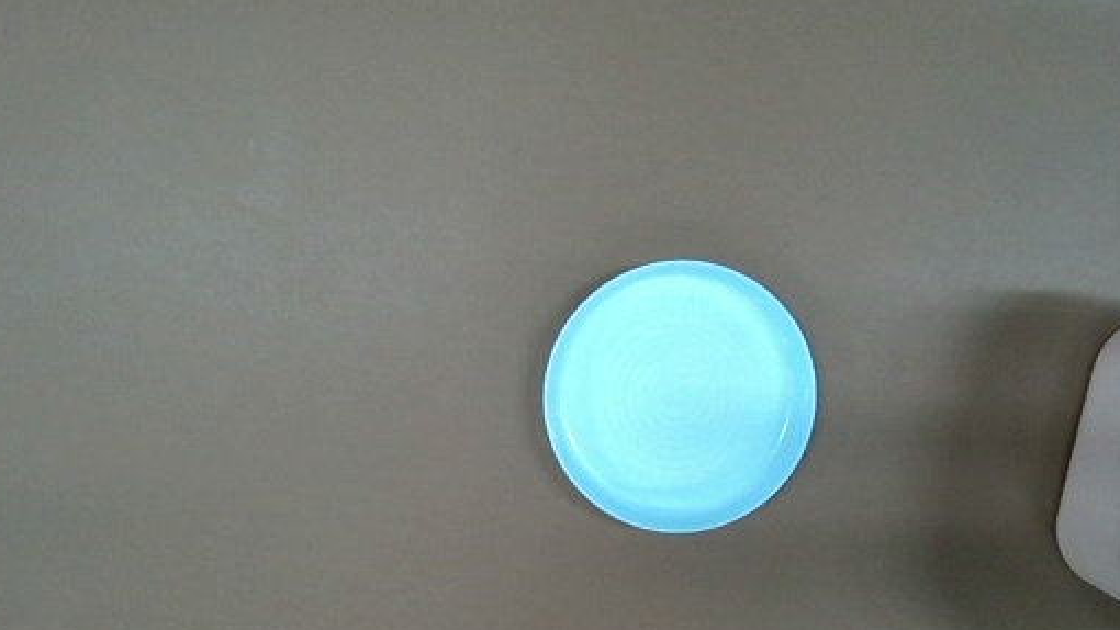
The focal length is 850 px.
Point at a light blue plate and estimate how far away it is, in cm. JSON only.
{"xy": [684, 376], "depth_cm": 59.1}
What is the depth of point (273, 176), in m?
0.57
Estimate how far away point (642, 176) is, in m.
0.58
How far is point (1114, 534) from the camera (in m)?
0.53
